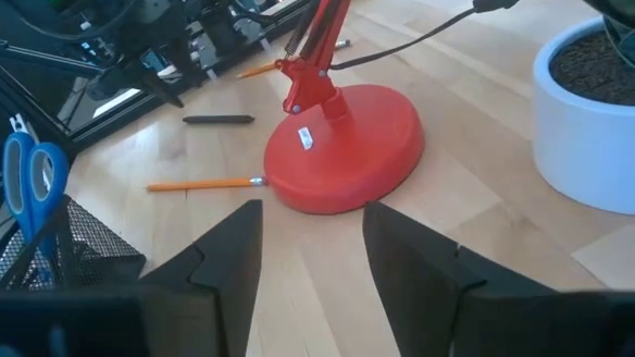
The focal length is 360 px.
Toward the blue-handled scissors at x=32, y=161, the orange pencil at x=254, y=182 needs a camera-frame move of 16 centimeters left, 2 centimeters up and 8 centimeters back.
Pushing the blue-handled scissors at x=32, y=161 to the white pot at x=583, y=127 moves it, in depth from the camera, closer
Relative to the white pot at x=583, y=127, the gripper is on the left.
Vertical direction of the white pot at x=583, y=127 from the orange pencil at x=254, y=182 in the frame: up
